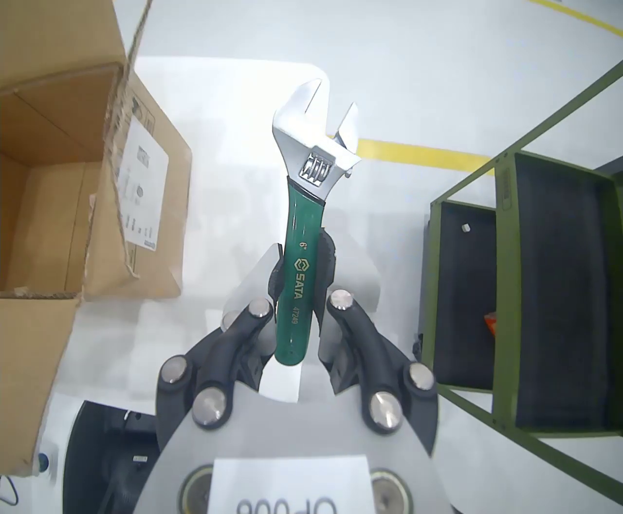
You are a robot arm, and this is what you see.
Q: Between the point at (271,68) and the point at (191,145), how far is it? Give it in m. Return JSON.
A: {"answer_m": 0.206}
Q: Work out how far the point at (511,371) is from the camera's viewpoint. Give it in m. Return JSON.
A: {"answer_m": 0.451}
Q: hey which is further back, the point at (151,173) or the point at (271,68)
Return JSON.
A: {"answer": "point at (271,68)"}
Q: From where this photo was taken, how far away is the point at (455,148)? Give it in m. Return JSON.
A: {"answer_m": 1.059}
Q: How far does the point at (220,65) lie from the point of view of this shot? Give it in m. Return JSON.
A: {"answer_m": 0.412}
Q: How much distance separates the camera from the point at (191,145)? Give it in m. Return JSON.
A: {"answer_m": 0.384}
Q: Can you tell how far the point at (192,119) is from the camera? Give it in m. Return JSON.
A: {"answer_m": 0.393}
